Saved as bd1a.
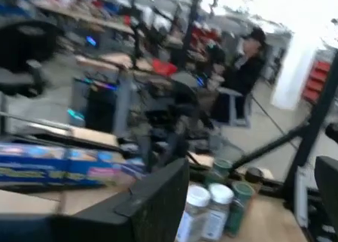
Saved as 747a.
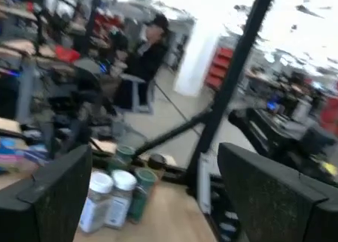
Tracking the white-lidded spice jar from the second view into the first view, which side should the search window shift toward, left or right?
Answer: right
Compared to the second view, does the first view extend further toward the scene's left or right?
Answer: left
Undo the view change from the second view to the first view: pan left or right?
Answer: right
